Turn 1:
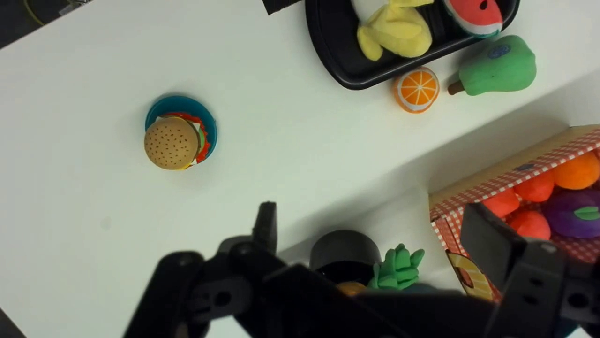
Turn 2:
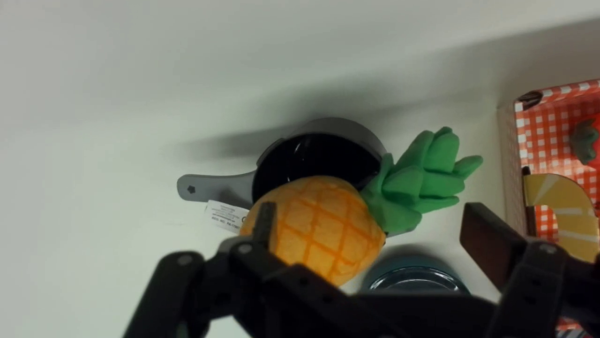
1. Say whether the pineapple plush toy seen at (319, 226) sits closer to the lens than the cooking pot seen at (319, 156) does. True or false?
true
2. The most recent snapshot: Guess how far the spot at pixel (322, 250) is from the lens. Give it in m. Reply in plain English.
Somewhere near 0.208 metres.
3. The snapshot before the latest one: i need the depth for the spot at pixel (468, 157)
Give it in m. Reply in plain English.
0.504 metres from the camera.
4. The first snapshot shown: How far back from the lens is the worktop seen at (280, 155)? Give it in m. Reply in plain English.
Somewhere near 0.496 metres.
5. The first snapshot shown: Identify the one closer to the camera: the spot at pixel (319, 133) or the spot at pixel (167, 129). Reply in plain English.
The spot at pixel (167, 129).
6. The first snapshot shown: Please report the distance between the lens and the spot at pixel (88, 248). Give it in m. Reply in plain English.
Roughly 0.541 metres from the viewpoint.
